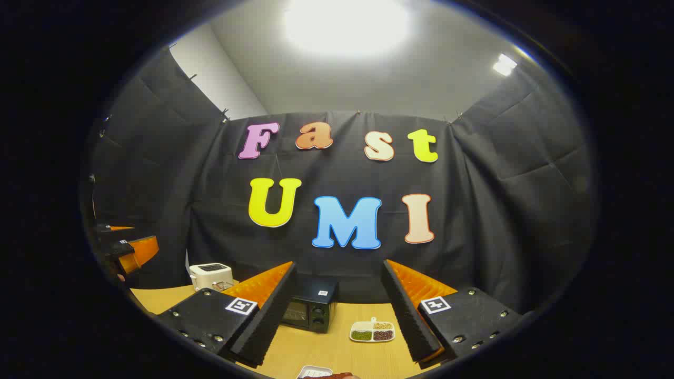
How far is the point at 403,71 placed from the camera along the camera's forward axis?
1.454m

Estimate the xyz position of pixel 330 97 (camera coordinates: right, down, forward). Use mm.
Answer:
(-106, -1569, 2094)

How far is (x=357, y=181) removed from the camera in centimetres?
89.3

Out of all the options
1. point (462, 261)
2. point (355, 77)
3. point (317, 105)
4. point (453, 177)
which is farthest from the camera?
point (317, 105)

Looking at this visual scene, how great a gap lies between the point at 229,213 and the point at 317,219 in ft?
1.796

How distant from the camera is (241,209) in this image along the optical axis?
0.871 m

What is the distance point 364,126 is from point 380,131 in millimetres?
118

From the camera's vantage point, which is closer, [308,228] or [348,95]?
[308,228]

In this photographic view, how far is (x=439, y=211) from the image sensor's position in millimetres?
798

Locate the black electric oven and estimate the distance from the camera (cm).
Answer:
[310, 309], 38.9 cm

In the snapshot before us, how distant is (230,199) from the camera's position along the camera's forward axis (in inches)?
35.03

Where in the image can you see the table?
(337, 352)

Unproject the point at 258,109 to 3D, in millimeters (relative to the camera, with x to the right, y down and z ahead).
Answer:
(-1214, -1455, 2085)

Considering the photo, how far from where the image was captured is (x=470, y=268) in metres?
0.640

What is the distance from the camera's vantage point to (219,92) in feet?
4.373

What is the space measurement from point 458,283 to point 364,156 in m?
0.999

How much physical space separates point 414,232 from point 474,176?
548 millimetres

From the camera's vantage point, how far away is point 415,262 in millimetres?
717

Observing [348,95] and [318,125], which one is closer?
[318,125]
